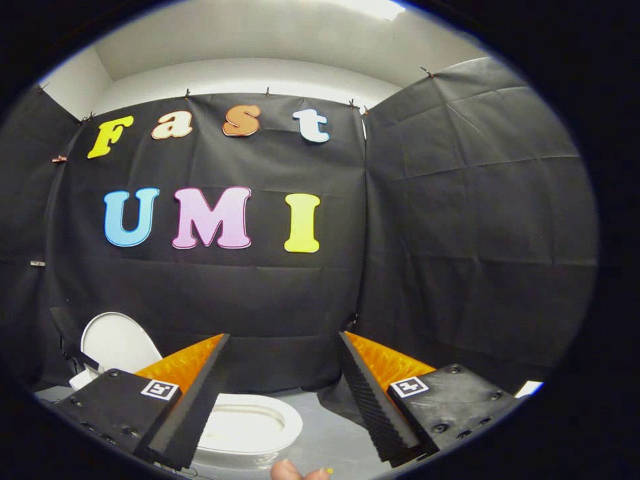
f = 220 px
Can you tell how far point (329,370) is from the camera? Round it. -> The camera is 105 centimetres from point (329,370).
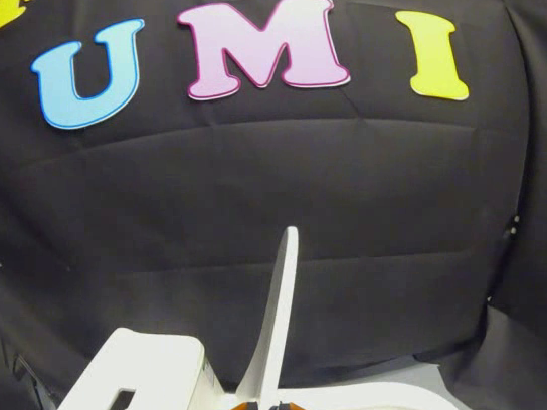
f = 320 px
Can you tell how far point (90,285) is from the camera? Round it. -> The camera is 87 centimetres from point (90,285).
